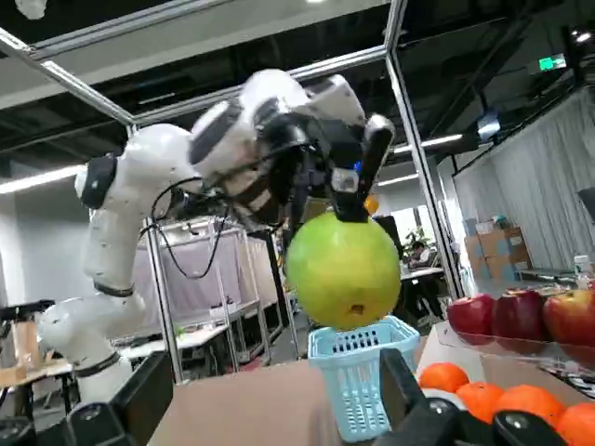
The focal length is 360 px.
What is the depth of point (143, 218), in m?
0.705
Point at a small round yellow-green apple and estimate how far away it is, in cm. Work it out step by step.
Location: (344, 271)
Edge pixels: (319, 215), (370, 323)
Size in the image = √((370 - 319)² + (323 - 215)²) = 119 px
True size ≈ 9.7 cm
Distance from the camera = focal length · true size / size in the image = 360 · 9.7 / 119 = 29.3 cm
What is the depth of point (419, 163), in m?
1.381
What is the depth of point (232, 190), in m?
0.397
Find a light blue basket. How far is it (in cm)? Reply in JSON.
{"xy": [346, 355], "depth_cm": 67.2}
